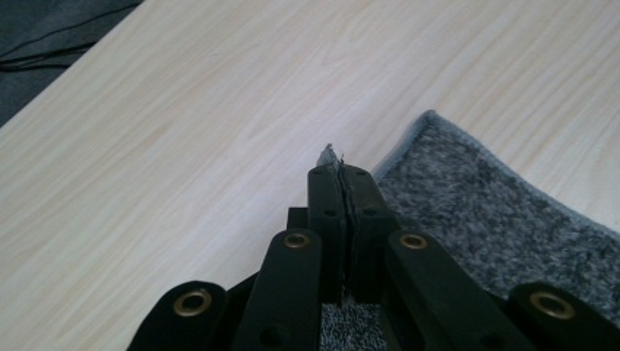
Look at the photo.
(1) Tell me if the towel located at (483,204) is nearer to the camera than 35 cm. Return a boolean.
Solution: true
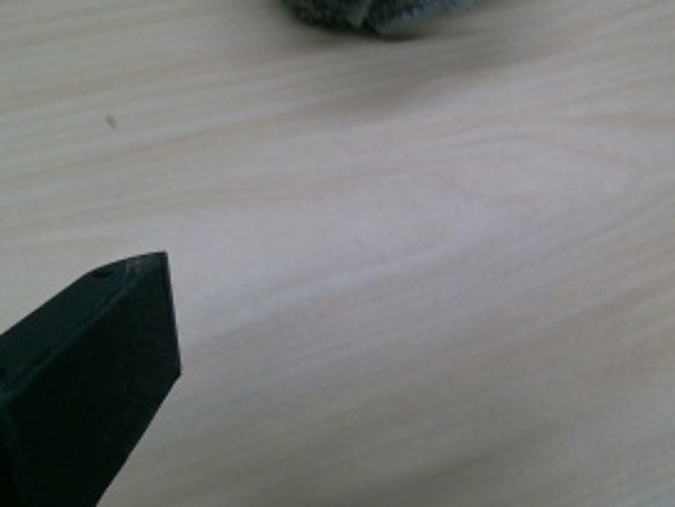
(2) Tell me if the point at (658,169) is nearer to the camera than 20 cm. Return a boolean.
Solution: true
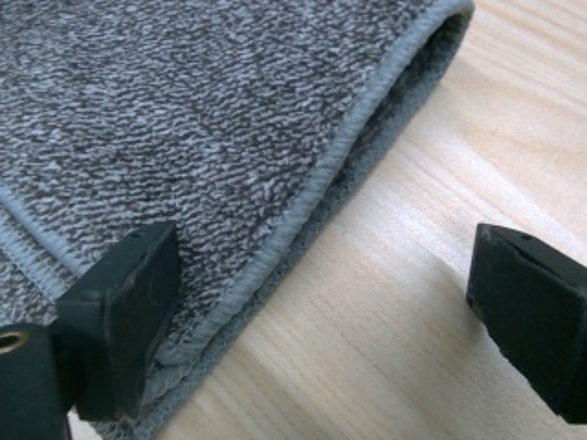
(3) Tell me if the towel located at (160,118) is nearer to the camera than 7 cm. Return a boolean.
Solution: false
